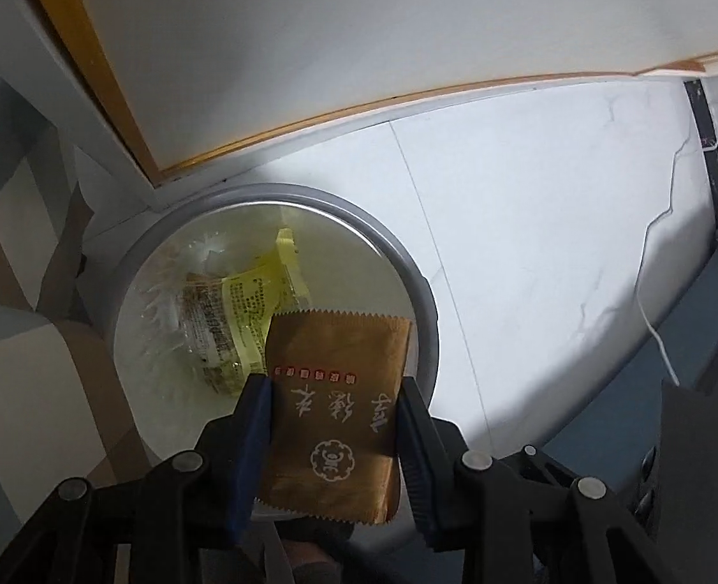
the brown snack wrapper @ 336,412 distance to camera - 11 cm
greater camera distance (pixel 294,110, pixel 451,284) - pixel 451,284
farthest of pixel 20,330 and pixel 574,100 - pixel 574,100
